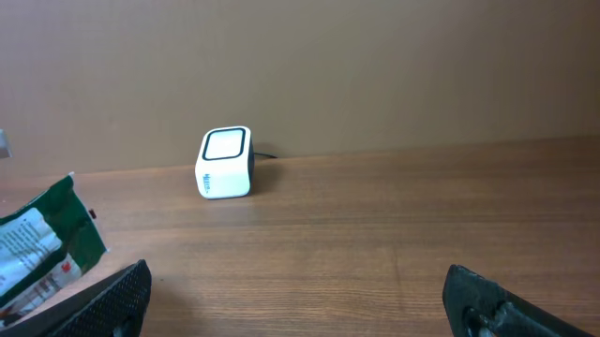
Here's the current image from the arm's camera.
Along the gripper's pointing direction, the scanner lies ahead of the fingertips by 388mm.
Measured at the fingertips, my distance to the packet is 203mm.
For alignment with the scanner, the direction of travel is left.
